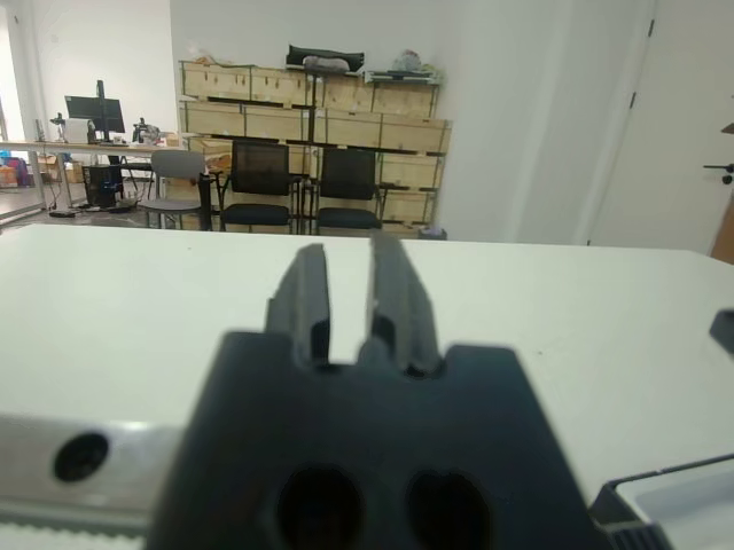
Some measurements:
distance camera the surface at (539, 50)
2.17 m
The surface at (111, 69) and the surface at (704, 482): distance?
5.02 m
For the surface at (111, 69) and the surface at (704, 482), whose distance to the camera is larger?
the surface at (111, 69)
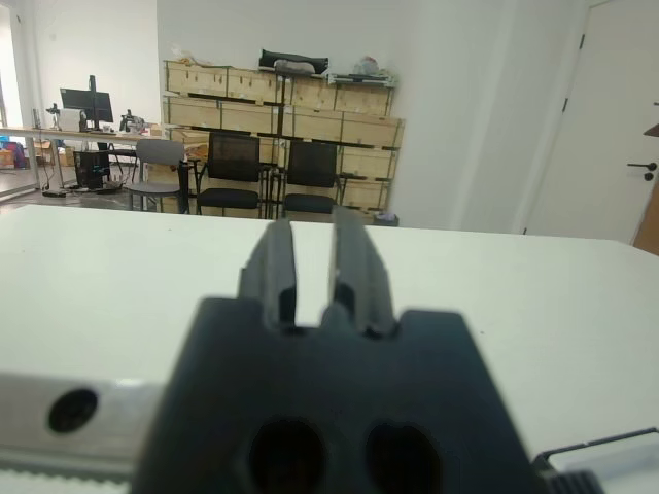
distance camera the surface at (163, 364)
0.24 m
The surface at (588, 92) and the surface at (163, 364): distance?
2.69 m
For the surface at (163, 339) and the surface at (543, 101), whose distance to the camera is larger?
the surface at (543, 101)
